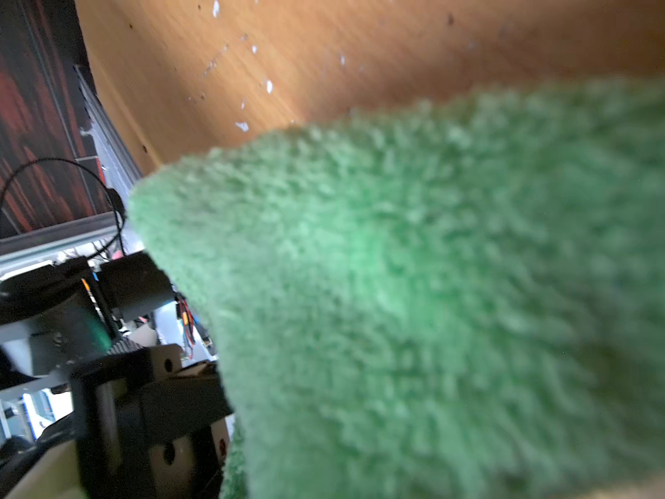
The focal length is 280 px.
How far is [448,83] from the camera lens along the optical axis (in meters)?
0.068

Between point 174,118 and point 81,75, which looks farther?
point 81,75

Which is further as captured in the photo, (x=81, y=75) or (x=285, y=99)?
(x=81, y=75)

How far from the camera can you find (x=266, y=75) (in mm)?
112

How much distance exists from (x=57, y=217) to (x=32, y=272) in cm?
43.6

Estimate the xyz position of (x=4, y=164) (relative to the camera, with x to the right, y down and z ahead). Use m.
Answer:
(-0.513, -0.123, 0.426)

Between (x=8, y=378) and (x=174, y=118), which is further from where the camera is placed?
(x=8, y=378)

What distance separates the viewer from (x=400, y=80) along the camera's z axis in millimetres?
75

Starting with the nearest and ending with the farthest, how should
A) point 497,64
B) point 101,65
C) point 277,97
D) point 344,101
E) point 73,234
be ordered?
point 497,64 → point 344,101 → point 277,97 → point 101,65 → point 73,234

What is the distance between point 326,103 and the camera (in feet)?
0.308

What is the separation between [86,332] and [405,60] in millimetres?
316

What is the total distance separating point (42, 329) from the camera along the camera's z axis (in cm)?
21.8

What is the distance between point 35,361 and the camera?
0.718ft

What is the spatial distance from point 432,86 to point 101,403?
0.139 m

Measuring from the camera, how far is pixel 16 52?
0.352 meters

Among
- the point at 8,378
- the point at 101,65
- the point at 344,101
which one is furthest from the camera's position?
the point at 101,65

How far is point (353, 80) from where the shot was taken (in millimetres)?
84

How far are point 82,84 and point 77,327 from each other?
0.366 metres

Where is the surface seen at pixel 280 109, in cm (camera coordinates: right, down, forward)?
(-2.1, -5.3, 11.2)

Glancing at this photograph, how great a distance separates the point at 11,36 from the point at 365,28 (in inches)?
20.68

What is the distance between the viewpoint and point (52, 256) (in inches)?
21.08

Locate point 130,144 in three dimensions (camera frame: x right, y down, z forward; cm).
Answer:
(-23.5, -11.4, 31.9)
